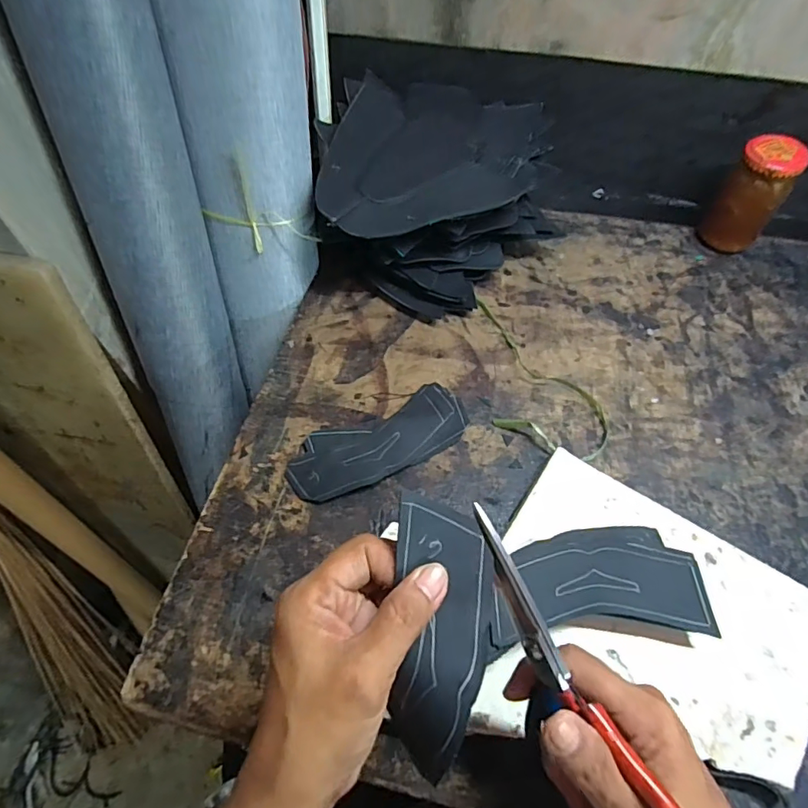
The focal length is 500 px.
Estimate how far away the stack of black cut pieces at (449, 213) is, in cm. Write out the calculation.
Edge pixels: (430, 84), (430, 323)
Actual span ~ 26.6 cm
Span in pixels = 323 - 84 = 239 px
Depth = focal length * actual span / span in pixels = 500 * 26.6 / 239 = 55.6 cm
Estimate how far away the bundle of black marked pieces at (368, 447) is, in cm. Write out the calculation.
Edge pixels: (287, 481), (462, 406)
Actual span ~ 17.3 cm
Span in pixels = sqrt((462 - 287)**2 + (481 - 406)**2) = 190 px
Depth = focal length * actual span / span in pixels = 500 * 17.3 / 190 = 45.5 cm
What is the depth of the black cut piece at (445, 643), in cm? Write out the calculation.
Edge pixels: (447, 509), (434, 785)
Actual span ~ 12.8 cm
Span in pixels = sqrt((447 - 434)**2 + (785 - 509)**2) = 276 px
Depth = focal length * actual span / span in pixels = 500 * 12.8 / 276 = 23.2 cm
